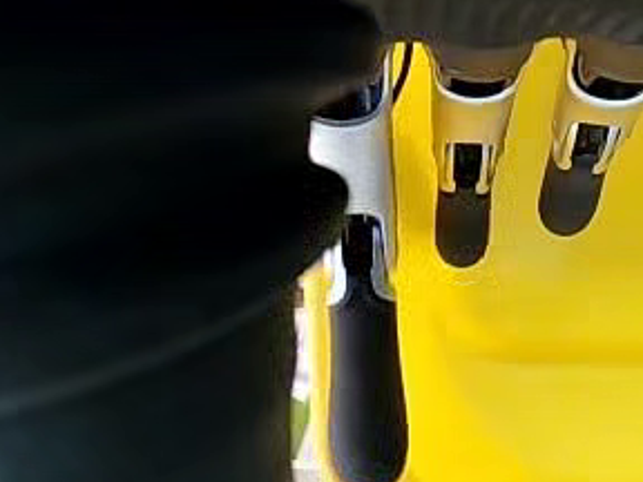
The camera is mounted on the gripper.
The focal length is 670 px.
Q: How far into the scene is the surface at column 39, row 228, counting from the camera?
(A) 52 mm (B) 25 mm
A: A
Q: Any idea how far the surface at column 275, row 360 is from the surface at column 269, row 322?
A: 5 mm
Q: What depth does the camera see the surface at column 41, row 373 at?
(A) 55 mm (B) 25 mm
A: A
Q: What's the depth of the surface at column 376, row 320 in this frame?
(A) 103 mm (B) 147 mm
A: B
Q: Which is nearer to the camera, would you say: the surface at column 318, row 137 or the surface at column 269, row 322?
(A) the surface at column 269, row 322 (B) the surface at column 318, row 137
A: A
